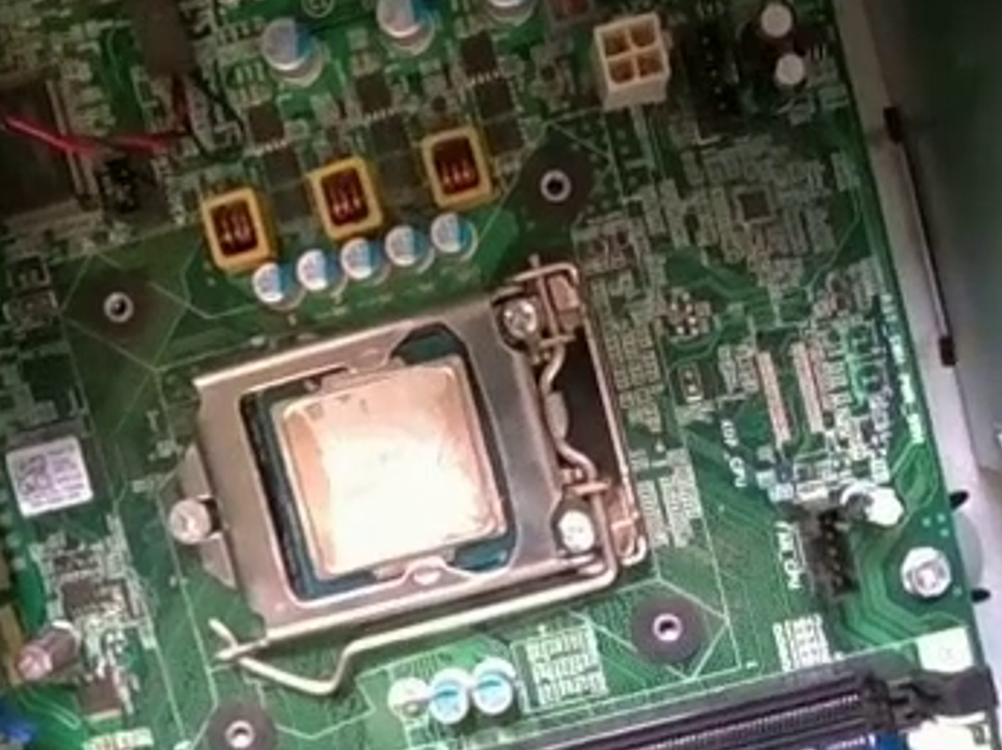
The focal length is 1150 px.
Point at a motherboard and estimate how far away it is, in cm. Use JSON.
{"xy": [305, 377], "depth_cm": 18.6}
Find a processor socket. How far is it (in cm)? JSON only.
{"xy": [406, 479], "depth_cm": 18.7}
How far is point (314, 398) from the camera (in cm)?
18.6
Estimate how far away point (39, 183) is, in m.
0.189
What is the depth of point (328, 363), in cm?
18.6
